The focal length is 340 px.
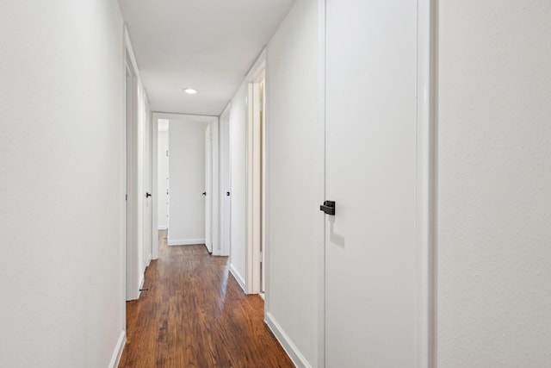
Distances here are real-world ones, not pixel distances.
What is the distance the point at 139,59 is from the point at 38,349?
8.94ft

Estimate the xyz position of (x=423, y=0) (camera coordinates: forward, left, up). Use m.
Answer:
(1.01, -0.44, 0.55)

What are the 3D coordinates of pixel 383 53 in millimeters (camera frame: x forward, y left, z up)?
(1240, -396, 479)

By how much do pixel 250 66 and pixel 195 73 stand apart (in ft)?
1.93

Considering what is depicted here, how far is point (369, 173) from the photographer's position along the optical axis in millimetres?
1325

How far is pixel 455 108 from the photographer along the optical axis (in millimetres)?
902

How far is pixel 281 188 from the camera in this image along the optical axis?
238cm

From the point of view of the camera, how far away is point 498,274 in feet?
2.60

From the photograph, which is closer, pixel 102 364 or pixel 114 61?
pixel 102 364

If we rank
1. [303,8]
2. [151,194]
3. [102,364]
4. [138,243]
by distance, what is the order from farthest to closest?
[151,194]
[138,243]
[303,8]
[102,364]

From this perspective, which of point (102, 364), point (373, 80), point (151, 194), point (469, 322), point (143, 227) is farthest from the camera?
point (151, 194)

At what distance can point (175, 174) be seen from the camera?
20.1 feet

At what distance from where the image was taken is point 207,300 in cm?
323

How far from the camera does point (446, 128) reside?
0.93 m

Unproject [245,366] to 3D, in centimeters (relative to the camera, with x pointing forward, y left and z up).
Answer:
(207, 18, -112)

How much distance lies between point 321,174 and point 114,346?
5.27 feet

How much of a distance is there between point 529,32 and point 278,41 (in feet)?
6.23

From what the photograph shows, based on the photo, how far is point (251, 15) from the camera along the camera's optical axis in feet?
7.35

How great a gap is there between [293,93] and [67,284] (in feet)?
5.19

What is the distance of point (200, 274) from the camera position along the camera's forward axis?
13.6 feet

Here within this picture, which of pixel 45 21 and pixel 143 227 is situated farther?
pixel 143 227

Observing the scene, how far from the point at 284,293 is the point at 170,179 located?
4.31 m

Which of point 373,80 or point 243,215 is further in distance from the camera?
point 243,215
